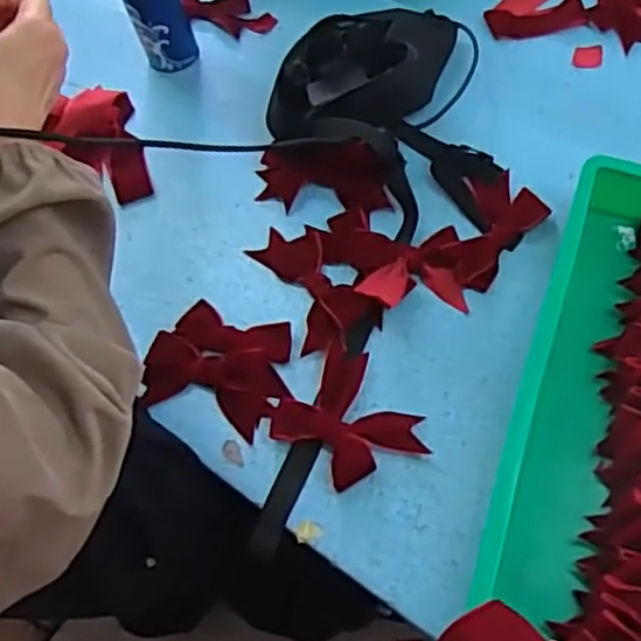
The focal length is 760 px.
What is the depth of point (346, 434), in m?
0.680
